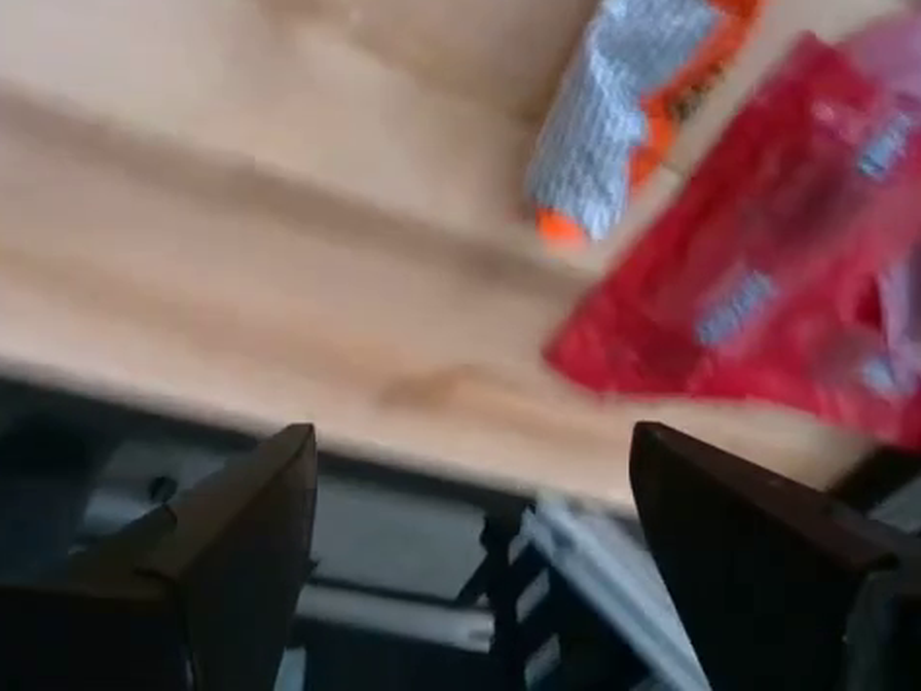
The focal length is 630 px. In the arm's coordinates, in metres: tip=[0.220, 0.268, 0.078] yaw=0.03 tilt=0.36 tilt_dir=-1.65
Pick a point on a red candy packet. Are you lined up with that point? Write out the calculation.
Red candy packet: pixel (729, 314)
Where the gripper would land: (476, 212)
Gap right in the image: about 0.072 m
Gap up in the image: about -0.025 m
Image right, in the arm's axes = (cos(yaw), sin(yaw)) = (cos(0.03), sin(0.03)) = (1.000, 0.030)
Image up, in the arm's axes = (-sin(yaw), cos(yaw)) = (-0.030, 1.000)
Move = gap right * image right + gap up * image up = 0.072 * (1.000, 0.030) + (-0.025) * (-0.030, 1.000) = (0.073, -0.023) m
New position = tip + move = (0.220, 0.268) + (0.073, -0.023) = (0.293, 0.245) m
Distance to move = sqrt(0.073^2 + (-0.023)^2) = 0.077 m
Lined up (within 0.02 m)? 0.077 >= 0.02, so no
